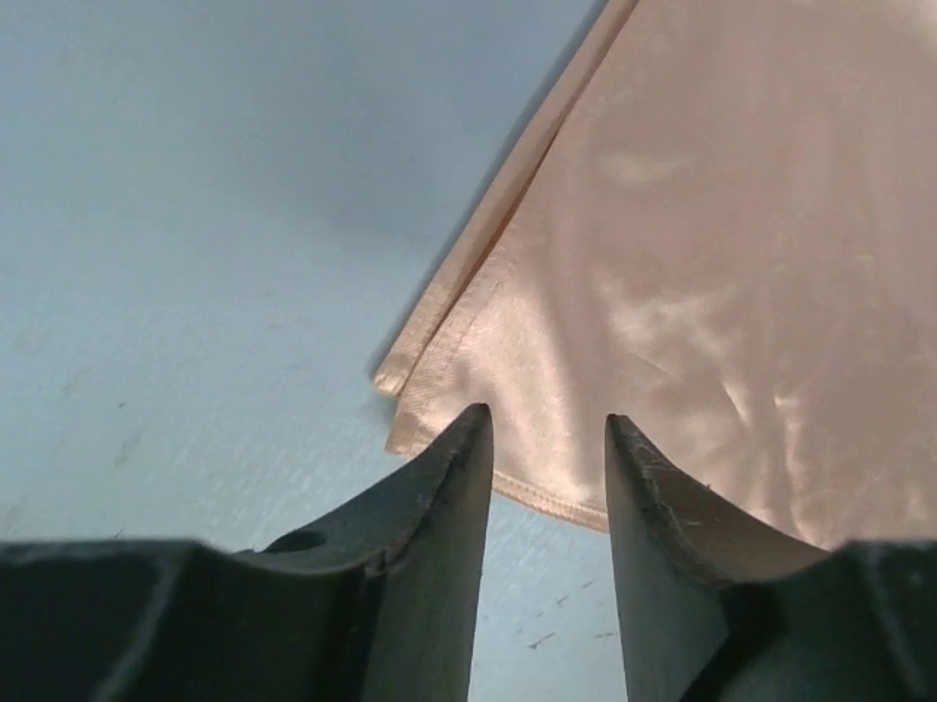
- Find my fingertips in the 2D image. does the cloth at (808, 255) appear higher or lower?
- The cloth at (808, 255) is higher in the 2D image.
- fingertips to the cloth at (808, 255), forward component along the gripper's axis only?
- The forward offset of the cloth at (808, 255) from the gripper's fingertips along the gripper's axis is 3.3 inches.
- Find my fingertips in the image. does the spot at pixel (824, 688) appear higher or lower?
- In the image, the spot at pixel (824, 688) appears lower than the fingertips.
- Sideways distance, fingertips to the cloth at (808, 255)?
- The side-to-side move that centers the gripper on the cloth at (808, 255) is 3.6 inches right.
